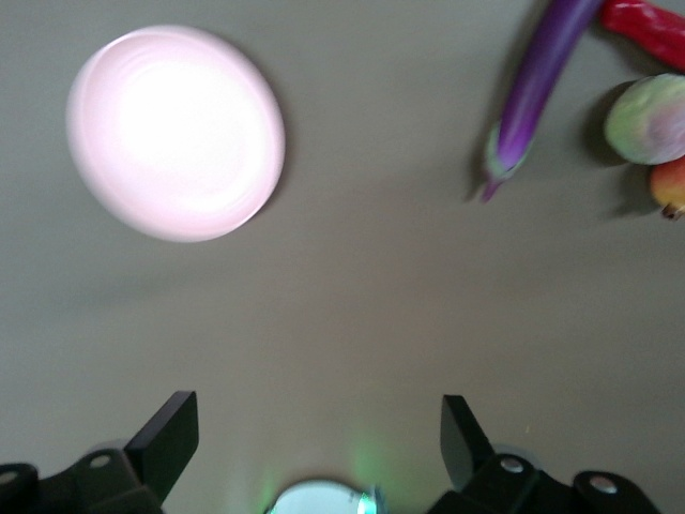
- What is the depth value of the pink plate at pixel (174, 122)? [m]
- 0.408 meters.
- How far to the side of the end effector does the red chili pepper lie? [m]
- 0.285 meters right.
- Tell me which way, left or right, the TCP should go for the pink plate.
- Left.
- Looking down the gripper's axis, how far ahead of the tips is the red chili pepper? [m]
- 0.226 meters.
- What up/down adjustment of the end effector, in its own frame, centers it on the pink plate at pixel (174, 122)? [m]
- 0.178 meters up.
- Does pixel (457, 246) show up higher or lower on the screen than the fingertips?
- Higher.
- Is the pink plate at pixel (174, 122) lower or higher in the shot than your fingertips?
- Higher.
